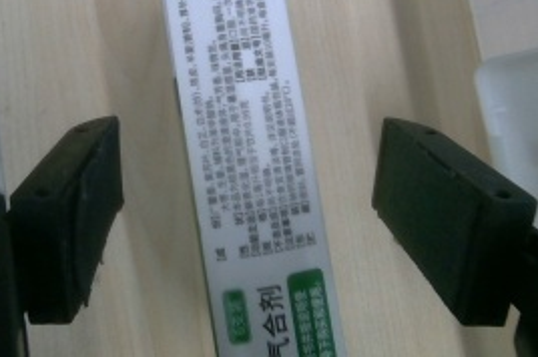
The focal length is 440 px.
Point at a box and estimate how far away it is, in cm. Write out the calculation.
Pixel: (239, 95)
Opposite edges: (184, 125), (303, 107)
Size in the image = √((303 − 184)² + (125 − 107)²) = 120 px
Real size ≈ 2.6 cm
Depth = focal length × real size / size in the image = 440 × 2.6 / 120 = 9.5 cm
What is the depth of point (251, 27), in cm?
9.5
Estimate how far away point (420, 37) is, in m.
0.195
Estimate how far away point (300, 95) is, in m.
0.095
